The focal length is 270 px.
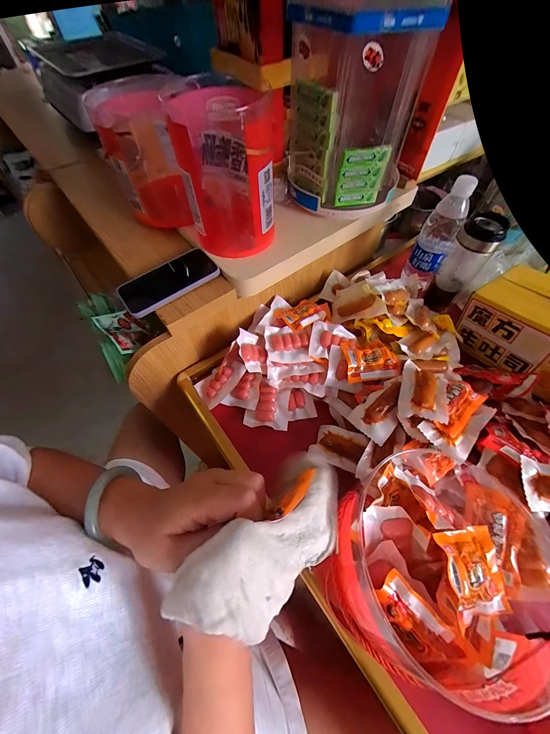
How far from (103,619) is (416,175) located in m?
0.782

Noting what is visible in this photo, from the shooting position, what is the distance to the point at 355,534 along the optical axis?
0.278 m

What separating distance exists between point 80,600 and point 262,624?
5.28 inches

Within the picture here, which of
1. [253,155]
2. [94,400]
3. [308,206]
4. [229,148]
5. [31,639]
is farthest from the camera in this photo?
[94,400]

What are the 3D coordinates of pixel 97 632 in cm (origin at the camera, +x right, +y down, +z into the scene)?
(-12.8, 19.2, 19.9)

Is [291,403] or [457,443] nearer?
[457,443]

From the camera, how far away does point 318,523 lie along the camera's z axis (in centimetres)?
20.2

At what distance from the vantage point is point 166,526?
202 millimetres

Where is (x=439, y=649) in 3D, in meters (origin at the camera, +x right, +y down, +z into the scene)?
(0.138, 0.237, 0.231)

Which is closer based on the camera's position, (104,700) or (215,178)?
(104,700)

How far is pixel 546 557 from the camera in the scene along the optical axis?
0.316 meters

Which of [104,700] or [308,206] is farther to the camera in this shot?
[308,206]

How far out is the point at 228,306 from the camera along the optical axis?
0.454 metres

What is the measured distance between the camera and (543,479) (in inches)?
12.70

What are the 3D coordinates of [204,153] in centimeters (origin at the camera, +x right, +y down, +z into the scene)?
(-11.3, -34.1, 43.9)

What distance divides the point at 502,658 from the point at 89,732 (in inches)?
12.40

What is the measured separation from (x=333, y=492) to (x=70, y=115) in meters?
1.249

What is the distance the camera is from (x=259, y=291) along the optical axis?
0.466 m

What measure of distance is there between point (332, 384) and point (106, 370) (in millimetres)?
1743

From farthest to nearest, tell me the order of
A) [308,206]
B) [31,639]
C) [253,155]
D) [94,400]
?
[94,400] > [308,206] > [253,155] > [31,639]

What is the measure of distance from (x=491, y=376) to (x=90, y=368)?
1.952 m

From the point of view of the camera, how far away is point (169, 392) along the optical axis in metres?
0.510

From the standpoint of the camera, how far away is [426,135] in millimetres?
497
